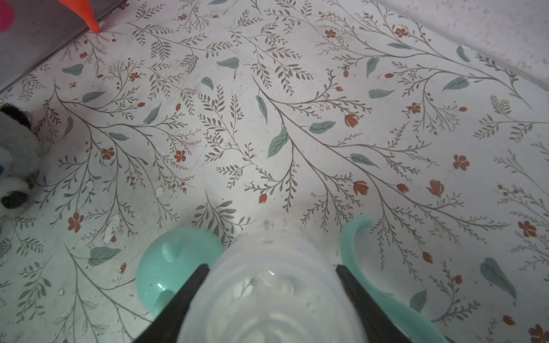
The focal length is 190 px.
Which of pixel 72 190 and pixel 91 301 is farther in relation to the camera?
pixel 72 190

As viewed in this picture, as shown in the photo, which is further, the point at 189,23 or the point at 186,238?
the point at 189,23

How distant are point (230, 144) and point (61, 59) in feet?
0.96

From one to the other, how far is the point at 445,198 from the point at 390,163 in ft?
0.20

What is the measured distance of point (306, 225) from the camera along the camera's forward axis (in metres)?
0.19

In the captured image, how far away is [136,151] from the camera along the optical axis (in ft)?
0.75

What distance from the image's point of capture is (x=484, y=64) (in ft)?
0.78

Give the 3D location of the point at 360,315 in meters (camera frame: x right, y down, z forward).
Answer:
(0.032, 0.050, 0.070)

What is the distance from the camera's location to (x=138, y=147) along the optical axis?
230mm

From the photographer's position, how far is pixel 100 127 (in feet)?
0.79

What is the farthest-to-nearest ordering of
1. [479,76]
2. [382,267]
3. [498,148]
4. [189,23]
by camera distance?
[189,23] → [479,76] → [498,148] → [382,267]

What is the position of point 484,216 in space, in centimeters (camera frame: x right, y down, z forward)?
(20.4, 4.4, 18.4)

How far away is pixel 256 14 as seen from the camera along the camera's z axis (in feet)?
0.94

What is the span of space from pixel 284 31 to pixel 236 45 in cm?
7.1

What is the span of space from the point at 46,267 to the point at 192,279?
9.13 inches

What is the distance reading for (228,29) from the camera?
0.28 meters

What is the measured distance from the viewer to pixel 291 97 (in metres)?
0.24
